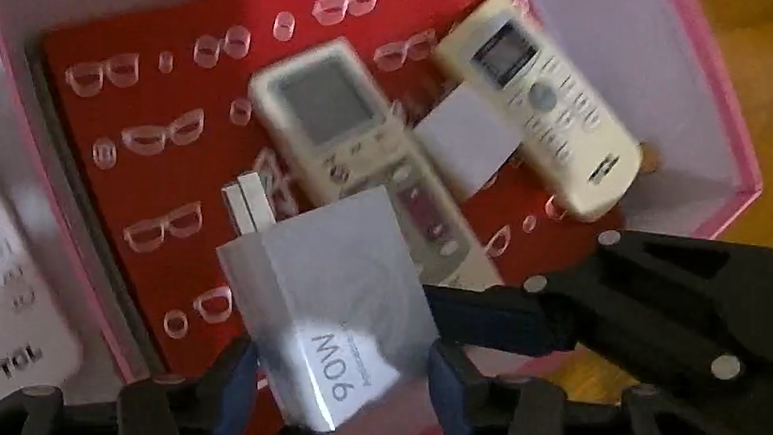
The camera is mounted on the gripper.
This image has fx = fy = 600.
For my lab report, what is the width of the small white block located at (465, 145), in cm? 4.1 cm
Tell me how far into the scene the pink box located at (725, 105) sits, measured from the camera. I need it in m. 0.249 m
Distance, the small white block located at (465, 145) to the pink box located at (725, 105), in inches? 5.4 in
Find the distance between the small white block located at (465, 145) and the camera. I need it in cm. 26.9 cm
